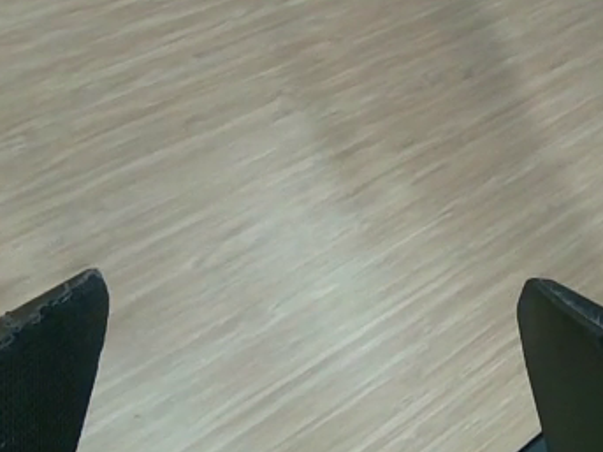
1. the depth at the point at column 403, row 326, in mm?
It's 442 mm away.
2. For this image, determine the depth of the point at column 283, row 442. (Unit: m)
I'd say 0.406 m.
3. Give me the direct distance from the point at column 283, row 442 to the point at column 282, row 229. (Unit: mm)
About 124 mm, straight-line.
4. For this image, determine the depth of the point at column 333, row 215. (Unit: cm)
Estimated at 42.9 cm.
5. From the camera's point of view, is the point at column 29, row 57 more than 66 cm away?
No.
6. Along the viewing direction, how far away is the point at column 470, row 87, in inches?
It's about 18.8 in away.
